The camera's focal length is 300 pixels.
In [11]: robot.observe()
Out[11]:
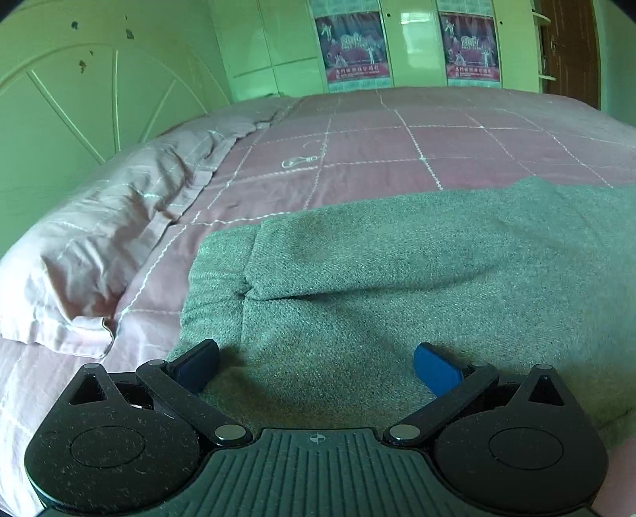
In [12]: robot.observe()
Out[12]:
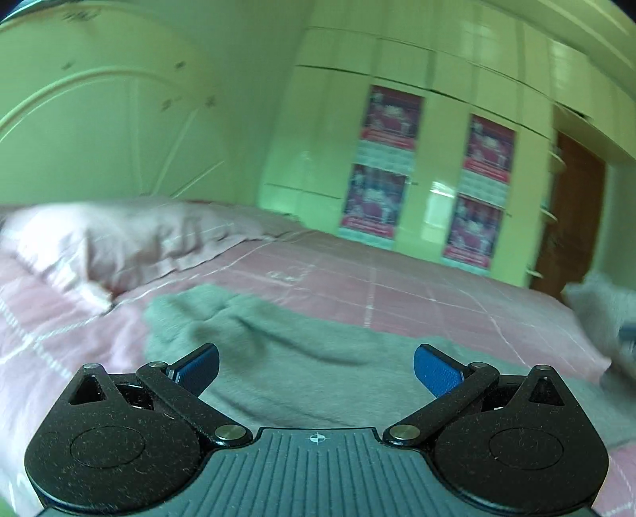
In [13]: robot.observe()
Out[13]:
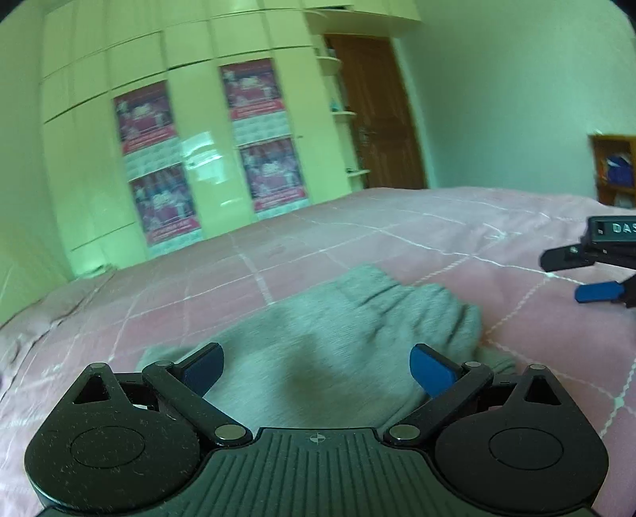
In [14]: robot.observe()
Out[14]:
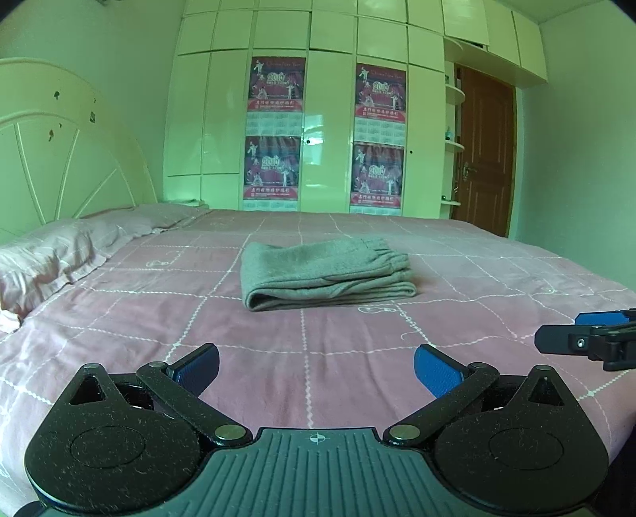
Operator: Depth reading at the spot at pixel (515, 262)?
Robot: 76.0 centimetres
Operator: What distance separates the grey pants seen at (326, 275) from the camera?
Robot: 44.2 centimetres
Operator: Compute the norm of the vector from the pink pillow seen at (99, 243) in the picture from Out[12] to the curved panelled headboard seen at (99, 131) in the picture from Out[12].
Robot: 51.1 centimetres
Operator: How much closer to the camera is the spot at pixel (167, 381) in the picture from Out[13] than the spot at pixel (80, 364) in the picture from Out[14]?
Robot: 15.4 centimetres
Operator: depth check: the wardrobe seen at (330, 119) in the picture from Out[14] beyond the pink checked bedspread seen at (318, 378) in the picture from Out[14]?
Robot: yep
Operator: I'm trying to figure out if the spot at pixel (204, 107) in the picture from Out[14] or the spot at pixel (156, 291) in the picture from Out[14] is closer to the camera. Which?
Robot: the spot at pixel (156, 291) in the picture from Out[14]
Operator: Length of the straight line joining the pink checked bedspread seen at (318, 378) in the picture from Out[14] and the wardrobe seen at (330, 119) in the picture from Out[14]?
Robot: 202.0 centimetres
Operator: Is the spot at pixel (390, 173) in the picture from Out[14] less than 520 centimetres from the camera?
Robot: yep
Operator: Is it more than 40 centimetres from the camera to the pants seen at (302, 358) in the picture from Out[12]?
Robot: nope
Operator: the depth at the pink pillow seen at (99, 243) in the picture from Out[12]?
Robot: 33.9 centimetres
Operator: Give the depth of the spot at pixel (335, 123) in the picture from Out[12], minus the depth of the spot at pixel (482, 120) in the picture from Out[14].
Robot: -47.3 centimetres
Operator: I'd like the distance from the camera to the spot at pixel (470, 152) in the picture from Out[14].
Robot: 245.4 centimetres
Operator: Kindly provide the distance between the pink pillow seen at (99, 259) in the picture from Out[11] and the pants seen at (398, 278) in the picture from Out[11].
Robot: 29.5 centimetres
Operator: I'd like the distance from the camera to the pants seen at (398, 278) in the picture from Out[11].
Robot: 16.5 centimetres
